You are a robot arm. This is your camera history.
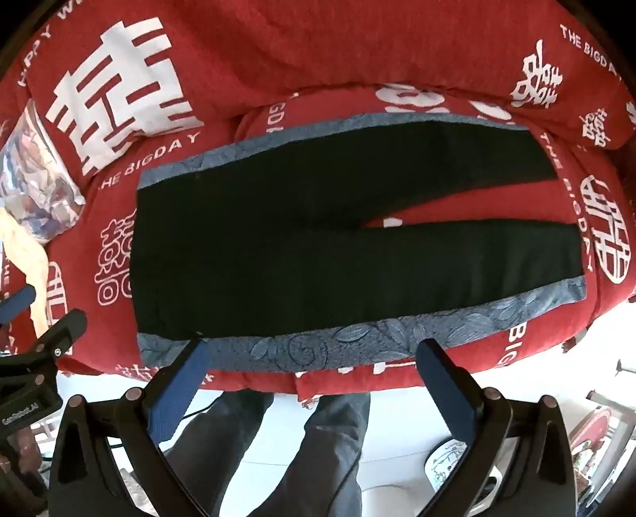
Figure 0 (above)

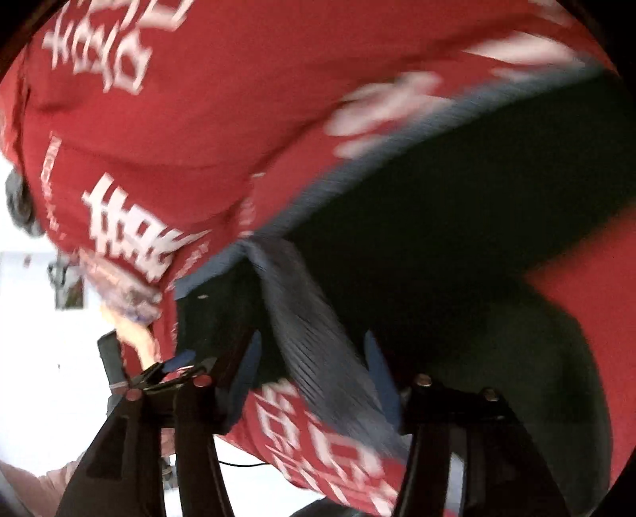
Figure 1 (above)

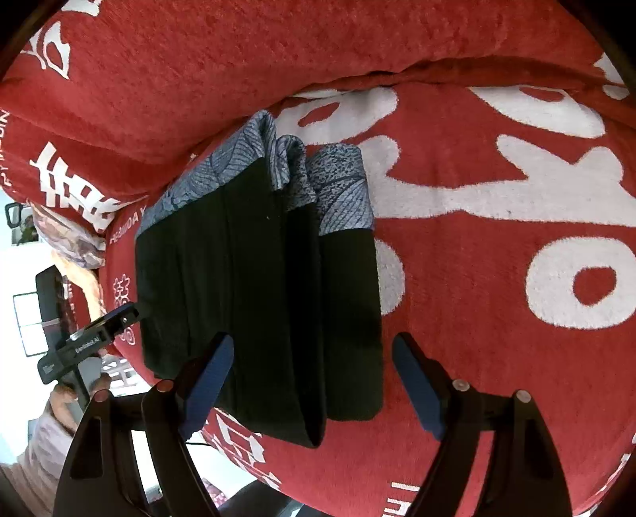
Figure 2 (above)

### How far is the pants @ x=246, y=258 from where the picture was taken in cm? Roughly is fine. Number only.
13

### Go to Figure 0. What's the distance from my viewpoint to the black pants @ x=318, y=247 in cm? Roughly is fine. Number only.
30

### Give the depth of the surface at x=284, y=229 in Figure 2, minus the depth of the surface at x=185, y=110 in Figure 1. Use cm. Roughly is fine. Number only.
-9

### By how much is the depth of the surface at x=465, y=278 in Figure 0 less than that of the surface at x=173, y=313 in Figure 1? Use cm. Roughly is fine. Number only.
31

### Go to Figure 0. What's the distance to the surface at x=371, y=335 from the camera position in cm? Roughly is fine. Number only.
30

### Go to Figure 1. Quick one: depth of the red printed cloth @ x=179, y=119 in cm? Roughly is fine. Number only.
22

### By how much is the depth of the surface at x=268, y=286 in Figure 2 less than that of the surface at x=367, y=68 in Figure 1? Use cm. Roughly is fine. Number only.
5

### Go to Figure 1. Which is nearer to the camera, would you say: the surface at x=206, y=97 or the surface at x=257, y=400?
surface at x=206, y=97

